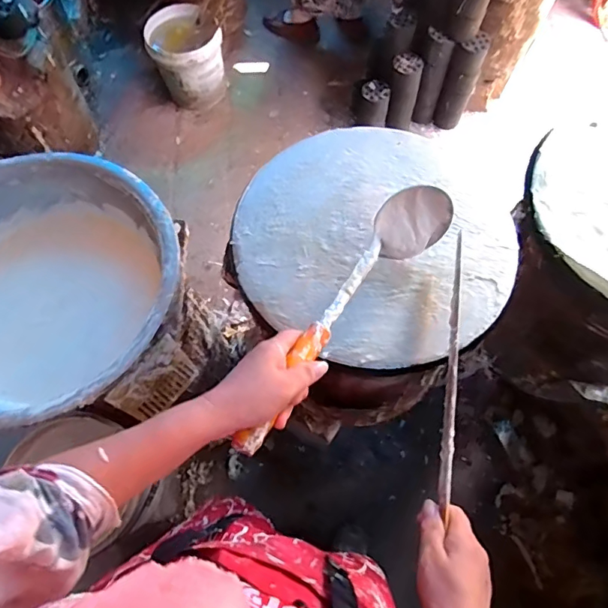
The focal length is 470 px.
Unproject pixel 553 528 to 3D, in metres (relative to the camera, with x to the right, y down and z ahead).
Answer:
(0.631, 0.567, 1.193)

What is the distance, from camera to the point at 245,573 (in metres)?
0.42

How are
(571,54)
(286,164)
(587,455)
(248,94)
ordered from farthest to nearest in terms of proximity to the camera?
1. (571,54)
2. (248,94)
3. (587,455)
4. (286,164)

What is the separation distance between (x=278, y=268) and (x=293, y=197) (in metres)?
0.11

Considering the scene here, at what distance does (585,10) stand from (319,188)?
7.424ft

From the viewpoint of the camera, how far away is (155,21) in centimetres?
176.1

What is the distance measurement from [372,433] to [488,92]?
134.5 cm

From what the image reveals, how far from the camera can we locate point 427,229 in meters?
0.57

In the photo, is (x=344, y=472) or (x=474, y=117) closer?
(x=344, y=472)

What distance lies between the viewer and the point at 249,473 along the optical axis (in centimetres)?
127.3

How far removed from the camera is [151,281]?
905 millimetres

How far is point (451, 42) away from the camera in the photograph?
150.6 cm

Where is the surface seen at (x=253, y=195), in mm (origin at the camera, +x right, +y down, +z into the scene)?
(-71, -153, 664)

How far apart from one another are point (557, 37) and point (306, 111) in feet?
4.02

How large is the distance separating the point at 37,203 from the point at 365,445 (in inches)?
39.48

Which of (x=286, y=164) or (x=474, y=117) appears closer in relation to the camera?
(x=286, y=164)

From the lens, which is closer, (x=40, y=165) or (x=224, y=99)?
(x=40, y=165)

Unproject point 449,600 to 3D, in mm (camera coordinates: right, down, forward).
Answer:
(123, 251, 400)

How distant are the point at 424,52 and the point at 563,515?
1440mm

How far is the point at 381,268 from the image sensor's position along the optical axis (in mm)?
600

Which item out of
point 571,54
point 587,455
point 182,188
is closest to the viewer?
point 587,455

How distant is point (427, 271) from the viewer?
59.8cm

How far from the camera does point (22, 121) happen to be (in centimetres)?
148.2
